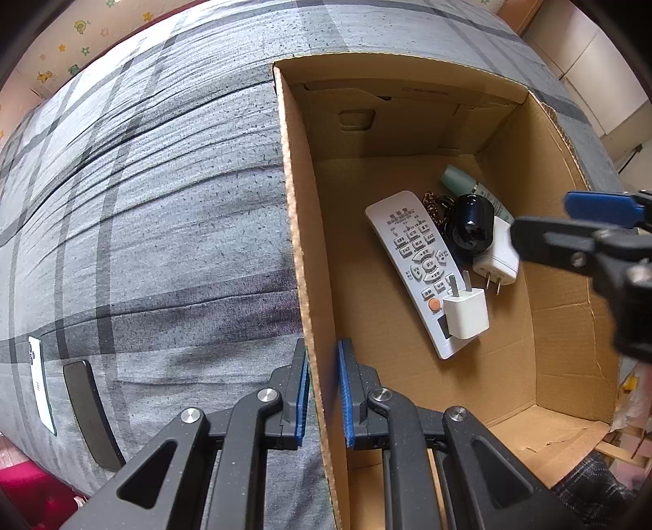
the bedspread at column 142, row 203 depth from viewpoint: 0.220 m
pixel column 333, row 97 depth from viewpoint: 0.145 m
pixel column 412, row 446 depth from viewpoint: 0.055 m
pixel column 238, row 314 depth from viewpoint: 0.197 m
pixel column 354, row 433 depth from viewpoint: 0.067 m
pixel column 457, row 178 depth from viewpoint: 0.190 m
